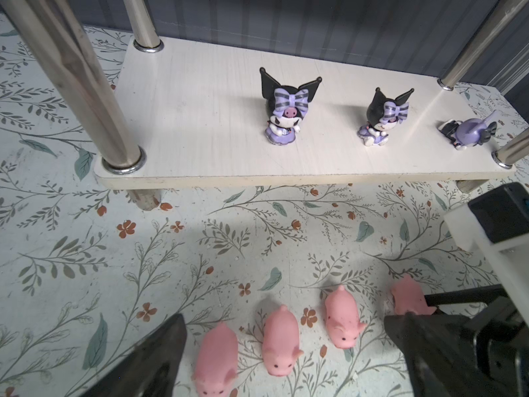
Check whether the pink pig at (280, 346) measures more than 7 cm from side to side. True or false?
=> false
